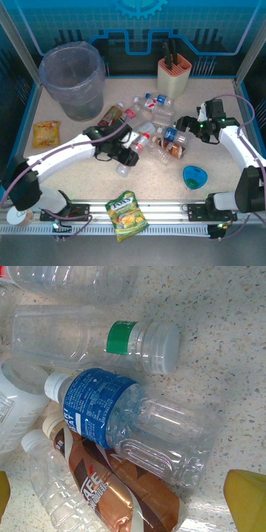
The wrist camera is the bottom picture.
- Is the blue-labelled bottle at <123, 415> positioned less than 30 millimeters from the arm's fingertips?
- no
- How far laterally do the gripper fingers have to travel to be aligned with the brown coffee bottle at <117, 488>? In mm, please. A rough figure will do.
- right: 2 millimeters
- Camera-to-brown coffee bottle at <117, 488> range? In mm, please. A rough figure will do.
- approximately 171 millimeters
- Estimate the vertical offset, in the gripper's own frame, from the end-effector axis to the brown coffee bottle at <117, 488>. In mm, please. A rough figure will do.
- down: 65 millimeters
